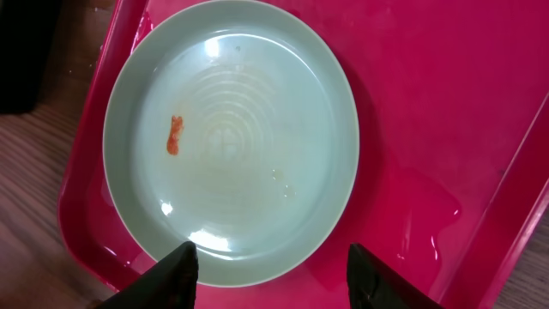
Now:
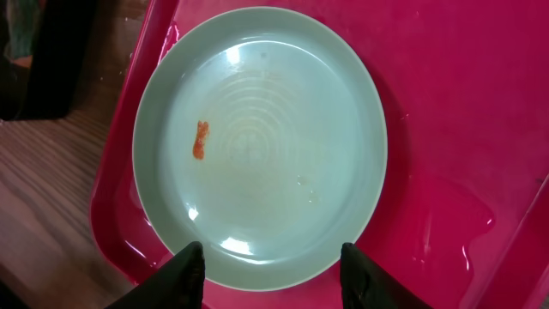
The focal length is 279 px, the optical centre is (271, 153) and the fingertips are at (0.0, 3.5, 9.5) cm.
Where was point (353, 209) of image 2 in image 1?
[327, 203]
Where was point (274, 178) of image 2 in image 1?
[249, 173]
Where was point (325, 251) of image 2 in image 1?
[300, 246]
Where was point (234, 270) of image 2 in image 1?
[209, 267]
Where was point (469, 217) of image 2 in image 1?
[438, 208]
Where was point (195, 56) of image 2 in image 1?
[168, 47]
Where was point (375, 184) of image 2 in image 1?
[347, 178]
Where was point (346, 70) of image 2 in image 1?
[320, 65]
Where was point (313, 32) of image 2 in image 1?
[288, 26]
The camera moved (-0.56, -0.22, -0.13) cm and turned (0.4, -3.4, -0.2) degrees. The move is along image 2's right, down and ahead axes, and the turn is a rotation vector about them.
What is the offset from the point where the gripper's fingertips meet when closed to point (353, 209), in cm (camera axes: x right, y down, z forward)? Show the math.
Match in image 1: (327, 203)
Lens distortion: small
Corrected for the turn = (327, 203) rotated by (-0.4, 3.4, 0.2) degrees = (344, 206)
Parallax in x = 344 - 353 = -9 px, too small to triangulate
Depth by eye ~ 16.4 cm
Right of the camera = (x - centre x) * depth / focal length = (353 - 271) * 16.4 / 279 = 4.8 cm
Down from the camera = (y - centre y) * depth / focal length = (209 - 153) * 16.4 / 279 = 3.3 cm
From the fingertips = (right, down, depth) - fingertips = (4.8, 3.3, 16.4) - (0.0, 3.5, 9.5) = (4.8, -0.2, 6.9) cm
Between the fingers? no
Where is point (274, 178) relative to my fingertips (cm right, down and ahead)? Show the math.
Match in image 1: (249, 173)
Lens distortion: small
Corrected for the turn = (249, 173) rotated by (-0.4, 3.4, 0.2) degrees = (266, 175)
Parallax in x = 266 - 274 = -8 px, too small to triangulate
Depth by eye ~ 19.2 cm
Right of the camera = (x - centre x) * depth / focal length = (274 - 271) * 19.2 / 279 = 0.2 cm
Down from the camera = (y - centre y) * depth / focal length = (178 - 153) * 19.2 / 279 = 1.7 cm
From the fingertips = (right, down, depth) - fingertips = (0.2, 1.7, 19.2) - (0.0, 3.5, 9.5) = (0.2, -1.8, 9.7) cm
Between the fingers? no
